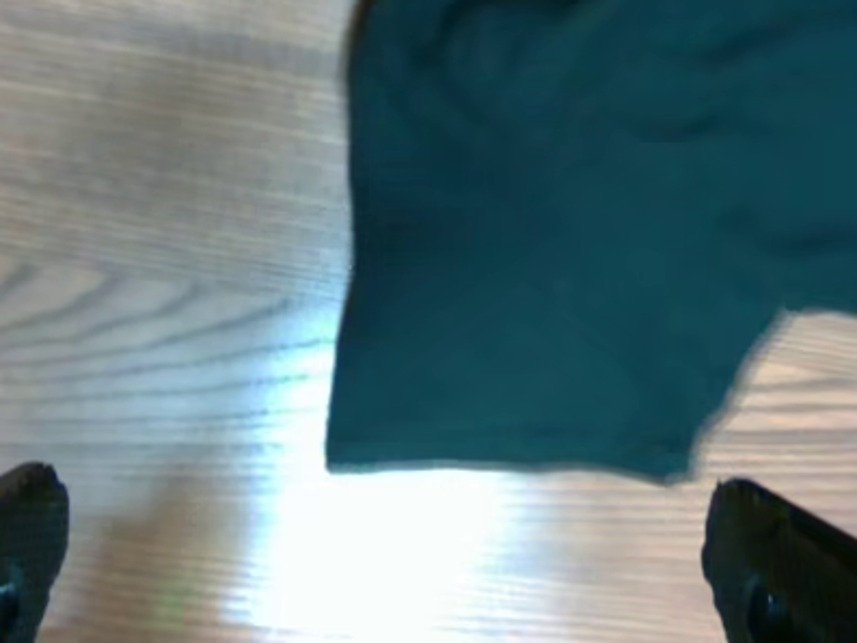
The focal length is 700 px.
### What is the separation between the fingertips and the black fabric near 717,91? Tell me briefly.
Something like 8.1 inches.

